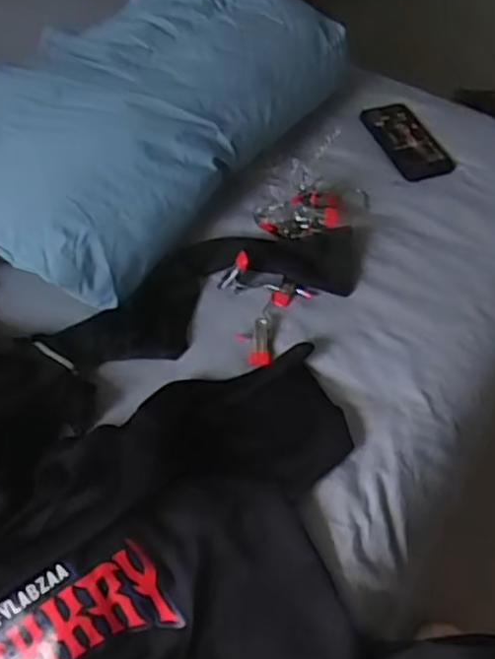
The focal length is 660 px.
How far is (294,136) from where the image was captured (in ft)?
3.161

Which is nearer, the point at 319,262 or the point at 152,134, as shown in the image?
the point at 152,134

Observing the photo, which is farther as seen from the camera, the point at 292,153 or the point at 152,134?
the point at 292,153

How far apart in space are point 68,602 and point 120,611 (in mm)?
46

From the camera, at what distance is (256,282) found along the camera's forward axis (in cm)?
80.9

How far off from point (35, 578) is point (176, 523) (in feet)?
0.420

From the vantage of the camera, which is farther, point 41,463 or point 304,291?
point 304,291

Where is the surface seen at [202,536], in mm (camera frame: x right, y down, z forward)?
(-41, 187, 605)

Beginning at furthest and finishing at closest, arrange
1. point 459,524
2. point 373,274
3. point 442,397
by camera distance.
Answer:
1. point 459,524
2. point 373,274
3. point 442,397

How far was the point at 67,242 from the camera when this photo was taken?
719 millimetres

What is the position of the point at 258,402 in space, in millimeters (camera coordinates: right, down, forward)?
(12, 77, 703)

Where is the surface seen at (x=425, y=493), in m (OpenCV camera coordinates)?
(0.183, 0.168, 0.696)

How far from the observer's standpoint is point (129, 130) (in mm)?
753

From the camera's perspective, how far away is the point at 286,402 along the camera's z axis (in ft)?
2.320

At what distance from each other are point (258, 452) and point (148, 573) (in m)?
0.159

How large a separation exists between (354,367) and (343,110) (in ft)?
1.527

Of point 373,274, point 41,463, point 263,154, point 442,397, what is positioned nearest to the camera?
point 41,463

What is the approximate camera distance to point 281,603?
584 millimetres

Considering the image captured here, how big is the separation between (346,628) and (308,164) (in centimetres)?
64.4

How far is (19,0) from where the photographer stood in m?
1.231

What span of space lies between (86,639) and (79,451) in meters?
0.156

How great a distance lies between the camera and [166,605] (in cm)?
58.0

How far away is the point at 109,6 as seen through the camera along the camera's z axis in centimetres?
121.8
